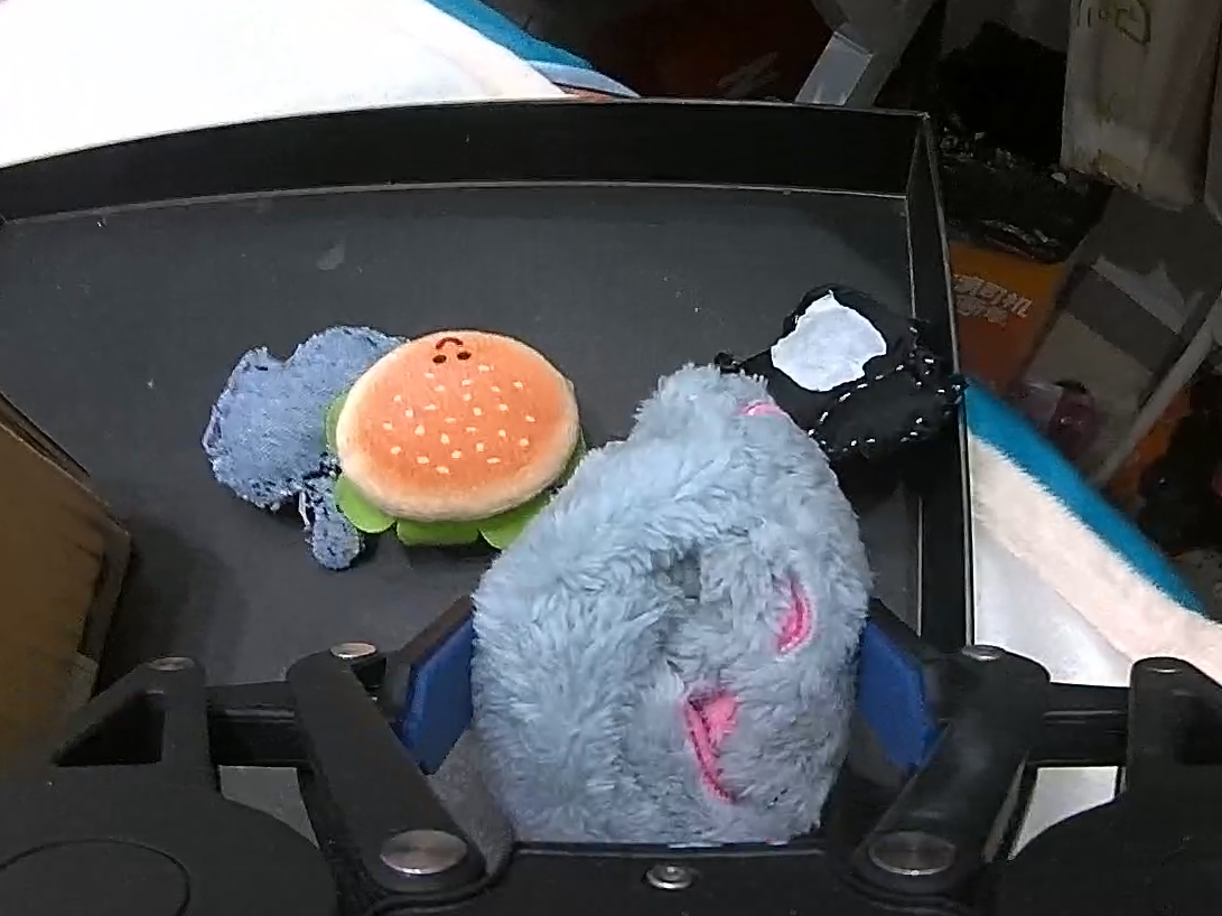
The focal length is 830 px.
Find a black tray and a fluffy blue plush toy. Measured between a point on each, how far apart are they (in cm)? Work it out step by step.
Black tray: at (447, 138), depth ≈ 25.4 cm
Fluffy blue plush toy: at (664, 614), depth ≈ 12.1 cm
Gap in the image plane ≈ 13.9 cm
Depth gap = 25.4 - 12.1 = 13.3 cm
Straight-line distance = √(gap in the image plane² + depth gap²) = √(13.9² + 13.3²) = 19.2 cm
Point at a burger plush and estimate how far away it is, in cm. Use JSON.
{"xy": [457, 439], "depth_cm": 18.7}
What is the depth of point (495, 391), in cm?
19.3
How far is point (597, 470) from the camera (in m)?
0.13
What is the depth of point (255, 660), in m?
0.19
